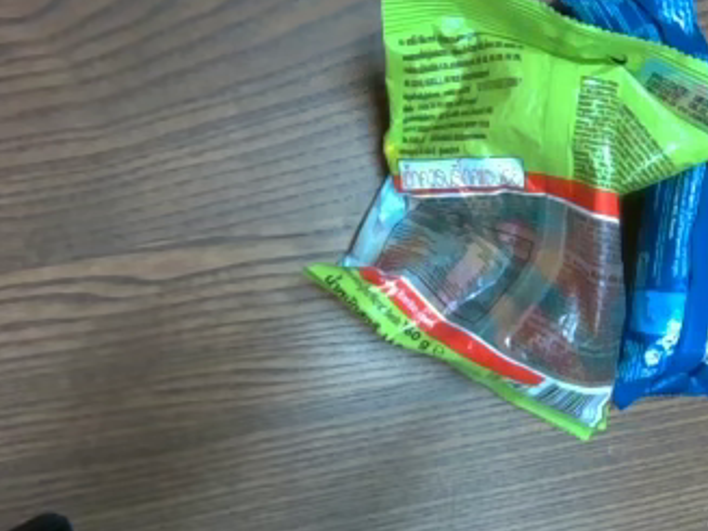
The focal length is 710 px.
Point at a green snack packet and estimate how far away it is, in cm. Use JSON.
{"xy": [555, 111], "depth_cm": 24.6}
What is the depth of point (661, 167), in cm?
25.5
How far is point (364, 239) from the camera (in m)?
0.288
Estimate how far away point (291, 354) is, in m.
0.286
